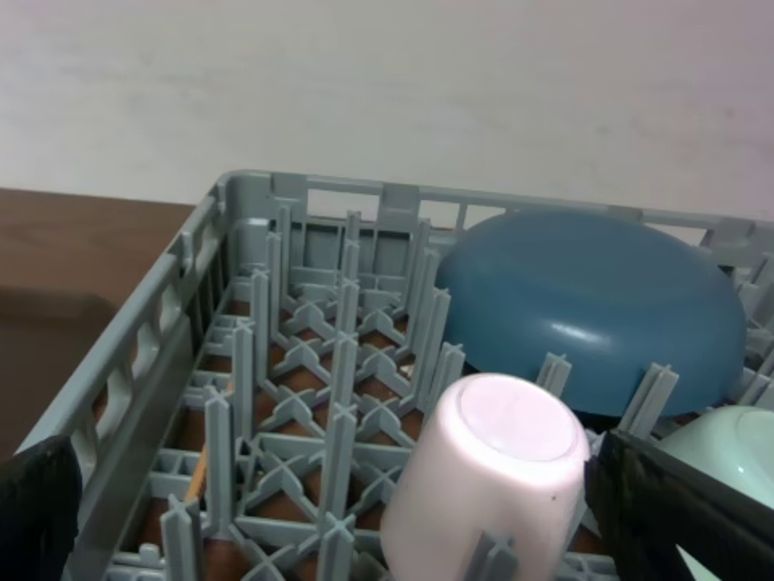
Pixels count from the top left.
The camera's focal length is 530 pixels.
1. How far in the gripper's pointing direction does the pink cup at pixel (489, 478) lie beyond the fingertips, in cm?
6.5 centimeters
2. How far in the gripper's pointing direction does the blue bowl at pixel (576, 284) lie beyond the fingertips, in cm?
21.3 centimeters
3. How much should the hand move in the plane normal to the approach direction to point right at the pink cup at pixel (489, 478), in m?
right by 0.056 meters, down by 0.064 meters
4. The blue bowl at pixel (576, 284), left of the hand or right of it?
right
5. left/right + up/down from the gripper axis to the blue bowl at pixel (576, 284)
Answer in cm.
right by 14.8 centimeters, down by 5.6 centimeters
